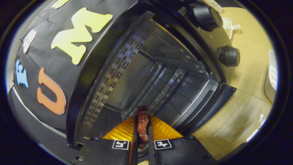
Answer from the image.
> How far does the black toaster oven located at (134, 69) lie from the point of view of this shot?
12.0 in.
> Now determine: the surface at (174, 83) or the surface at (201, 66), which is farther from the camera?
The surface at (174, 83).
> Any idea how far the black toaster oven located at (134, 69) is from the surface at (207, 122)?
10.7 in.
